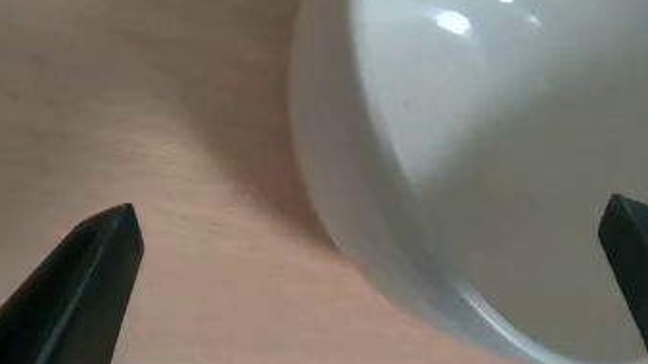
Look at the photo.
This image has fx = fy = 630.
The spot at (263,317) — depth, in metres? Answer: About 0.173 metres from the camera.
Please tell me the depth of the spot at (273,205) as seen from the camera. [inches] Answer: 6.9 inches, roughly.
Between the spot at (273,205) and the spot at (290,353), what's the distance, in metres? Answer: ~0.043 metres
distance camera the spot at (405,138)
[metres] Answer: 0.207 metres.
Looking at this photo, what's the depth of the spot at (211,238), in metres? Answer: Estimated at 0.165 metres.
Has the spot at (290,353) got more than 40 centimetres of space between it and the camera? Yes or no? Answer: No
